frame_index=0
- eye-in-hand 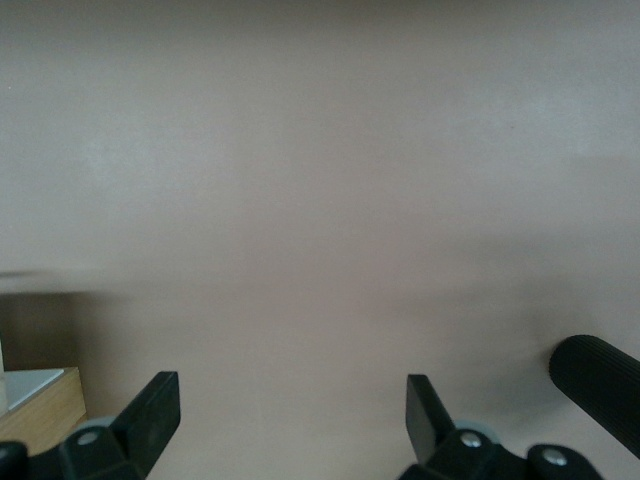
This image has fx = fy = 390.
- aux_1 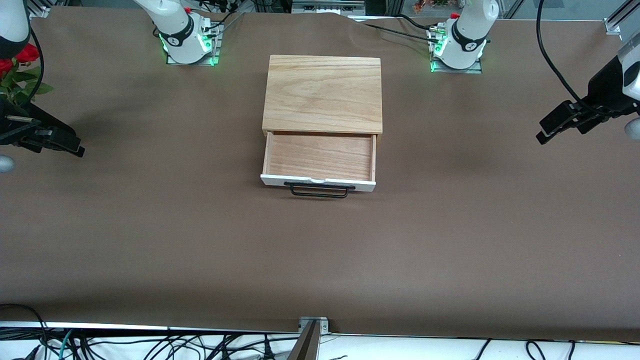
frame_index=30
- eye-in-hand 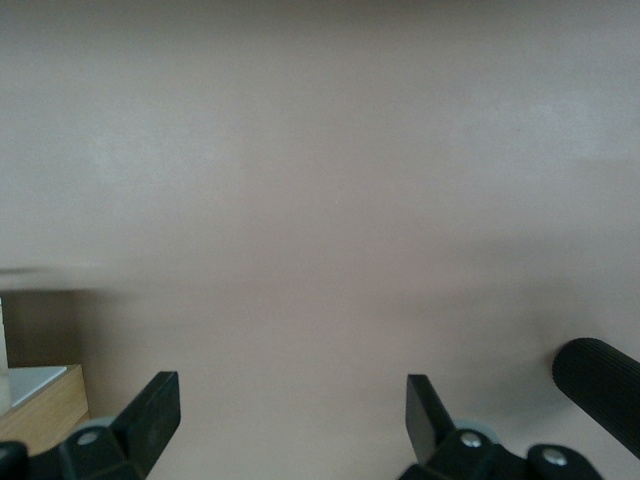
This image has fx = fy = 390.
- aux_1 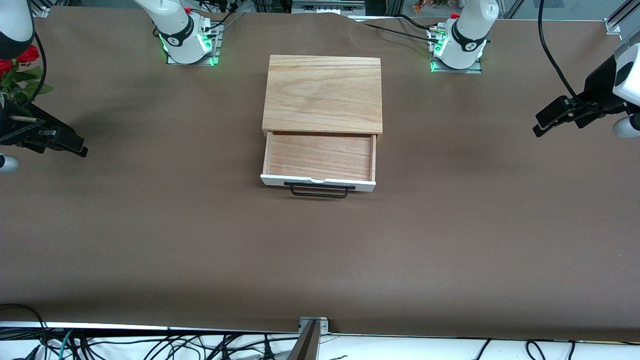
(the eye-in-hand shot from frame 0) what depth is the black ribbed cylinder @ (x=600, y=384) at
The black ribbed cylinder @ (x=600, y=384) sits about 482 mm away.
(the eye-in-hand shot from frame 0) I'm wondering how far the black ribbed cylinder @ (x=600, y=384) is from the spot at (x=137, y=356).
About 632 mm apart.
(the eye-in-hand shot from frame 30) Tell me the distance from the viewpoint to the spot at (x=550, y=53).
It's 508 mm away.
